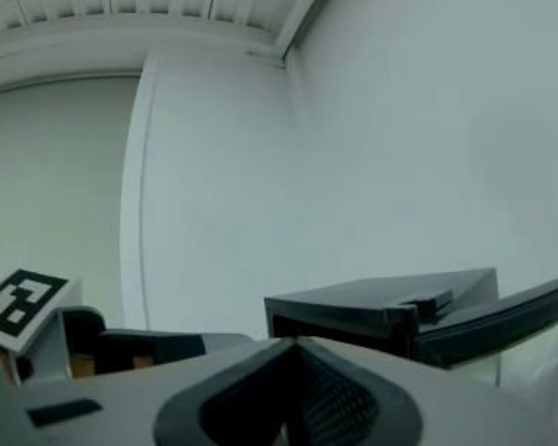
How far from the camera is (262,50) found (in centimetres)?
146.8

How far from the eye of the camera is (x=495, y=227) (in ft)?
1.533

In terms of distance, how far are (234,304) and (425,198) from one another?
3.164 ft

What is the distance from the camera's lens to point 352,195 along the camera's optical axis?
3.350 feet

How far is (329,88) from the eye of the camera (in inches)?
45.69

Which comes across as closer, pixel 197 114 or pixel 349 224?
pixel 349 224

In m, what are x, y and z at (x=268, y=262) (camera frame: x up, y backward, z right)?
(-0.209, -1.160, -0.059)

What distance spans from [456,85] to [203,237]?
1.228 m

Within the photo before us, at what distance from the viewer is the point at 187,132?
1.164 metres

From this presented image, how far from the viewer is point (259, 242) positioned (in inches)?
46.06

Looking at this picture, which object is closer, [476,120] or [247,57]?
[476,120]

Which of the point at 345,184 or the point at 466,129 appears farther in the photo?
the point at 345,184

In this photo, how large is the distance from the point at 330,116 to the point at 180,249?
1.066 meters

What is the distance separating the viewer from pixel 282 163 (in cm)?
133.2

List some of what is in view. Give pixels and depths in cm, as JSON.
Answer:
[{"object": "small black fridge", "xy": [384, 309], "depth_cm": 17.8}]

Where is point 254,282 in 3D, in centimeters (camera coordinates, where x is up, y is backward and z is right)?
(-30.7, -111.1, -12.6)

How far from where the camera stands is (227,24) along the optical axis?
1331 millimetres

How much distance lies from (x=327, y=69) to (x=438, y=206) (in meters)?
1.063
